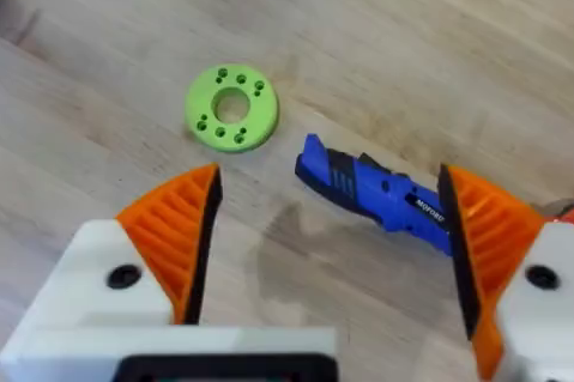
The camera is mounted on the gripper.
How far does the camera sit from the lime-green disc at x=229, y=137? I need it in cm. 42.1 cm, roughly.
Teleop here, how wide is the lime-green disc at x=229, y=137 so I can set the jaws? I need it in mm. About 88 mm across.
